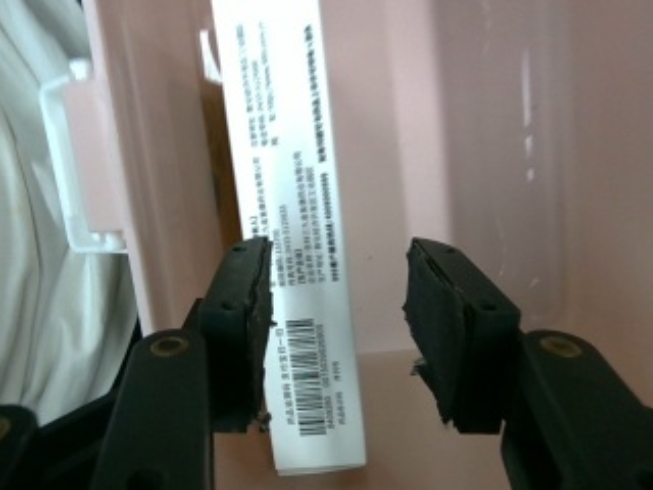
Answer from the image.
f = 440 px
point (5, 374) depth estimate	23.4 cm
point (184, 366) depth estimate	6.4 cm
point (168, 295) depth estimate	10.3 cm
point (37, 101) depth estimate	23.4 cm
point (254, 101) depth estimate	11.7 cm
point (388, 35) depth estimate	20.3 cm
